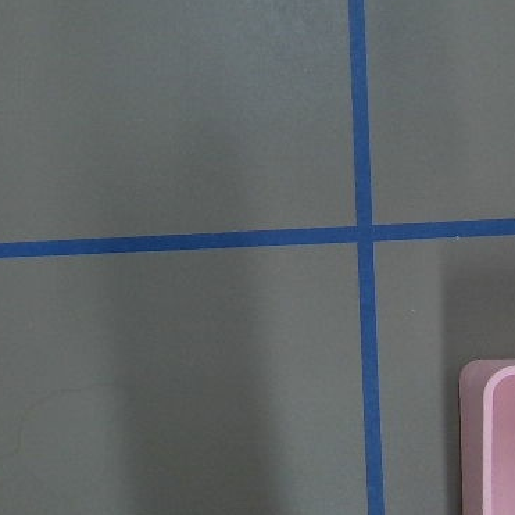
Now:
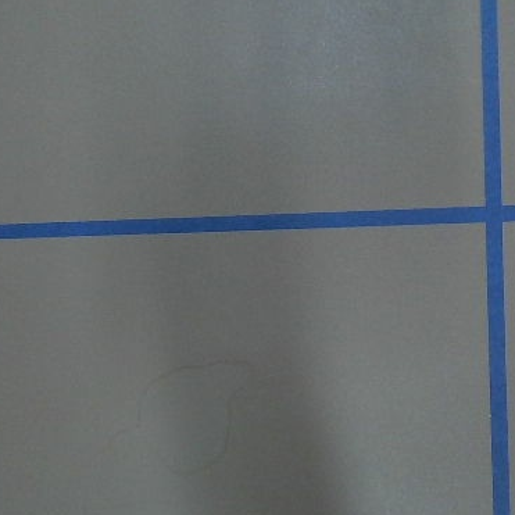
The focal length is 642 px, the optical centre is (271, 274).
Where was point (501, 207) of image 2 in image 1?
[371, 227]
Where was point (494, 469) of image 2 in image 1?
[369, 486]
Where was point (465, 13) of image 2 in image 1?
[335, 35]
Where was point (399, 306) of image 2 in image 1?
[275, 325]
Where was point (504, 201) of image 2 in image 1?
[374, 221]
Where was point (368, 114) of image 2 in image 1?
[242, 135]
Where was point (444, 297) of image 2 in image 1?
[319, 316]
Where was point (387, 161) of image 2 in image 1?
[262, 182]
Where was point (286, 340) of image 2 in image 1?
[165, 362]
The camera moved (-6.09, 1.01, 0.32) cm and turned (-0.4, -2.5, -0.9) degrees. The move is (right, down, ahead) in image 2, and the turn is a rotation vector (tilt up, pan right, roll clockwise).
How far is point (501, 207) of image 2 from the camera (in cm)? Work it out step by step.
Match in image 1: (371, 227)
Lens distortion: small
Corrected for the turn = (371, 227) rotated by (0.4, 2.5, 0.9) degrees = (401, 224)
Parallax in x = 401 - 501 = -100 px
Pixels from centre = 401 - 271 = 130 px
Depth = (focal length * move right - pixels from centre * move ahead) / parallax = (642 * (-6.09) - 130 * 0.32) / (-100) = (-3909.78 - 41.6) / (-100) = -3951.38 / (-100) = 39.5 cm
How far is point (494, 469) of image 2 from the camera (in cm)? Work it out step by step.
Match in image 1: (369, 486)
Lens distortion: small
Corrected for the turn = (369, 486) rotated by (0.4, 2.5, 0.9) degrees = (394, 484)
Parallax in x = 394 - 494 = -100 px
Pixels from centre = 394 - 271 = 123 px
Depth = (focal length * move right - pixels from centre * move ahead) / parallax = (642 * (-6.09) - 123 * 0.32) / (-100) = (-3909.78 - 39.36) / (-100) = -3949.14 / (-100) = 39.5 cm
